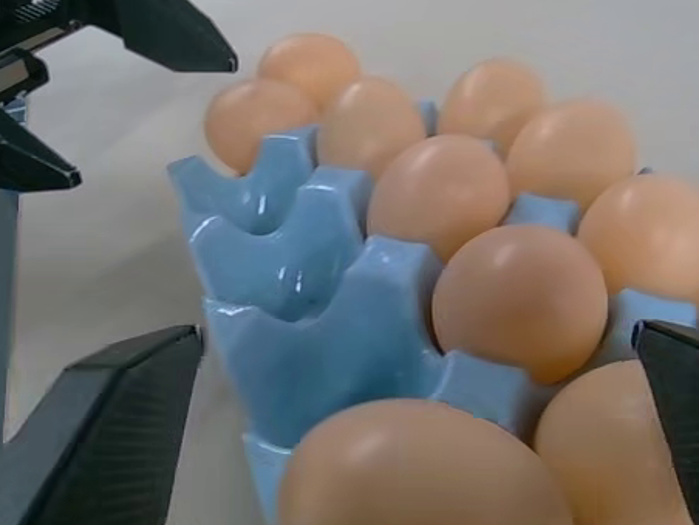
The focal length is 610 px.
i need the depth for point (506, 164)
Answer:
The depth is 207mm.
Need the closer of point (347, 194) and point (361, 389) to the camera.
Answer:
Point (361, 389) is in front.
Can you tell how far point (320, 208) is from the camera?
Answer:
Close to 198mm.
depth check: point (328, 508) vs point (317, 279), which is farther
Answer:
Farther: point (317, 279)
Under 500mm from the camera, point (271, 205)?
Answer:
Yes.
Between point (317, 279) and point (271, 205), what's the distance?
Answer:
Straight line: 45mm.
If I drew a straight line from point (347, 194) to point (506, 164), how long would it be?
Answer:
56mm
